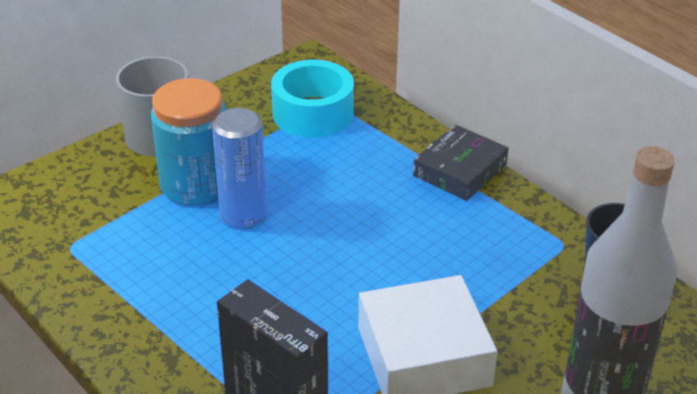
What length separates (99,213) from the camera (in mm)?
1315

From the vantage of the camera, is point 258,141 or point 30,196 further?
point 30,196

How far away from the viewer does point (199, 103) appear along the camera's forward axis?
1.263m

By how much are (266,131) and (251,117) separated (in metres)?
0.206

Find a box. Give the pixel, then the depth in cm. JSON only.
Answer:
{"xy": [460, 162], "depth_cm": 134.7}

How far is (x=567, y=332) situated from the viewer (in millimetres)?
1176

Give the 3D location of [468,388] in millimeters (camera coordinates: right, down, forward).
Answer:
(116, 185, 1111)

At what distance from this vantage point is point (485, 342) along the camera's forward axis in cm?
109.4

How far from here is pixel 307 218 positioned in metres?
1.309

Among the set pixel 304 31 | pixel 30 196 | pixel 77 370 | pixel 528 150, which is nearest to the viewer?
pixel 77 370

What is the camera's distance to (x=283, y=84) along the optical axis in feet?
4.743

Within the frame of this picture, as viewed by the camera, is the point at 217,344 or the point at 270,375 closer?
the point at 270,375

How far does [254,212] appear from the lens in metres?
1.280

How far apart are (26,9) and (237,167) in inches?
14.21

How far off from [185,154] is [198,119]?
47 mm

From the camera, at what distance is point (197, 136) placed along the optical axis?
1.259 m

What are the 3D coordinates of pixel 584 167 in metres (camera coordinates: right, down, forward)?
(0.316, -0.040, 1.541)

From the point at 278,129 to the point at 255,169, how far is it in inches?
8.01
